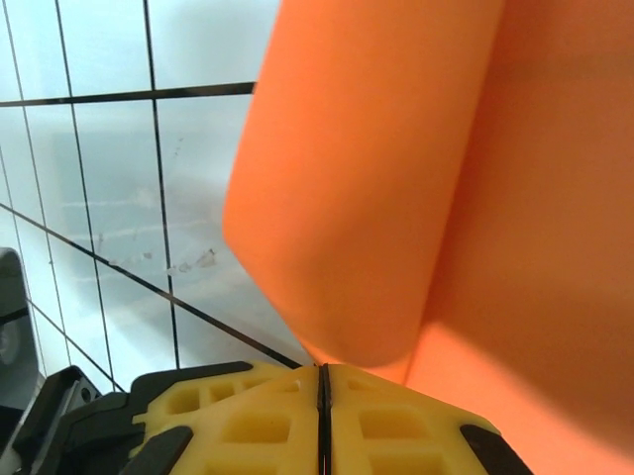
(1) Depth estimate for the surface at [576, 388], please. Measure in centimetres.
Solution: 8.7 centimetres.
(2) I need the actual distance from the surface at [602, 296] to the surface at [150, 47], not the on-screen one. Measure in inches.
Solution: 7.4 inches.
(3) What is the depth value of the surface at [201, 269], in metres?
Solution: 0.179 metres.
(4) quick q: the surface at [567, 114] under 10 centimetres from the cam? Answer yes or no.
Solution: Yes.
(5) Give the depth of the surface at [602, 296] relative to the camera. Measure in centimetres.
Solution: 8.1 centimetres.
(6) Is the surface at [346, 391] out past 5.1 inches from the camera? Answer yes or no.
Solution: No.
